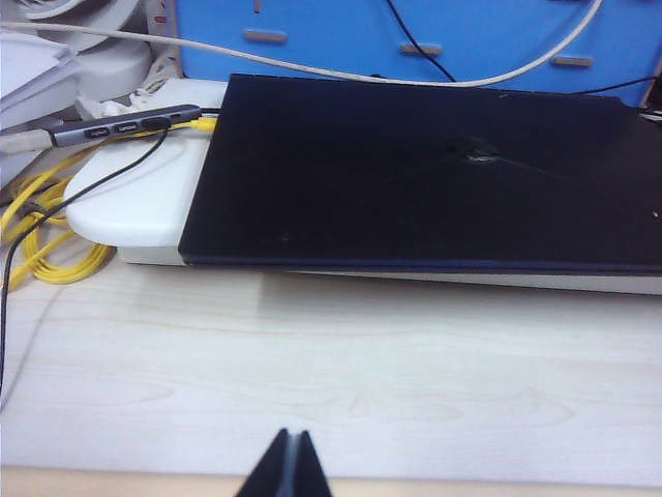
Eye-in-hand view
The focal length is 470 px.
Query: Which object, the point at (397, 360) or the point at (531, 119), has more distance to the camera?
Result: the point at (531, 119)
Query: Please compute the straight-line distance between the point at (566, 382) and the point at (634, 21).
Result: 38.2 cm
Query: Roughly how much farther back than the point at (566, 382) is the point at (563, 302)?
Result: 4.8 cm
